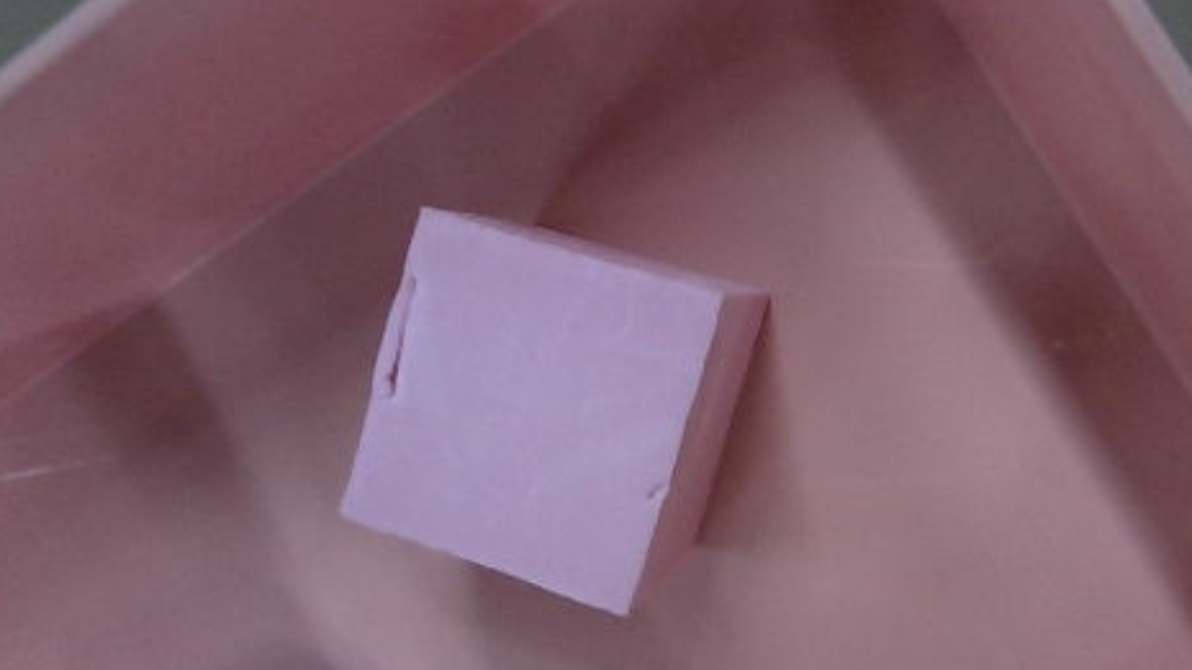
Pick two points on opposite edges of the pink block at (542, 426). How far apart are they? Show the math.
Real span ≈ 6.4 cm
Edge pixels: (499, 569), (596, 247)
Apparent span = √((596 - 499)² + (569 - 247)²) = 336 px
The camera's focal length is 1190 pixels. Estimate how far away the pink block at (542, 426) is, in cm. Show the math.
Distance from the camera = focal length × real span / apparent span = 1190 × 6.4 / 336 = 22.7 cm
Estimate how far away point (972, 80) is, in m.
0.26
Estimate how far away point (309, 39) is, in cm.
23.5
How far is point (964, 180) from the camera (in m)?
0.27
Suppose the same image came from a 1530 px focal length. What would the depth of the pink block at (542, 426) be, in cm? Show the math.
Distance from the camera = focal length × real span / apparent span = 1530 × 6.4 / 336 = 29.1 cm
